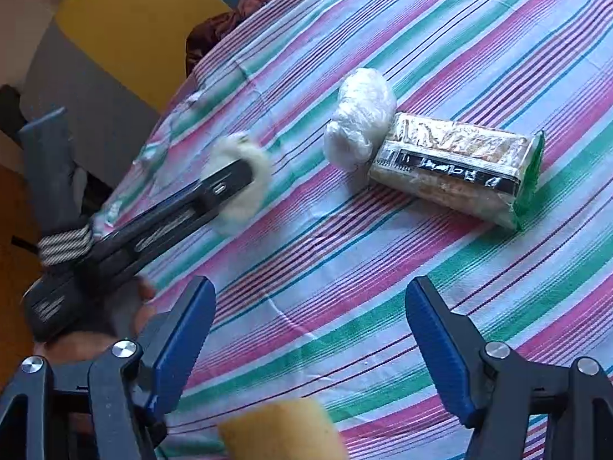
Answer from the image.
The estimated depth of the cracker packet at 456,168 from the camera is 17.4 centimetres.
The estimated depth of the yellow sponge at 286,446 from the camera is 14.4 centimetres.
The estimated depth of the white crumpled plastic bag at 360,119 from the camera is 20.7 centimetres.
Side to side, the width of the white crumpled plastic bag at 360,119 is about 3.8 centimetres.
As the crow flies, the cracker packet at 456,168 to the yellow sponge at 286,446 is 17.8 centimetres.
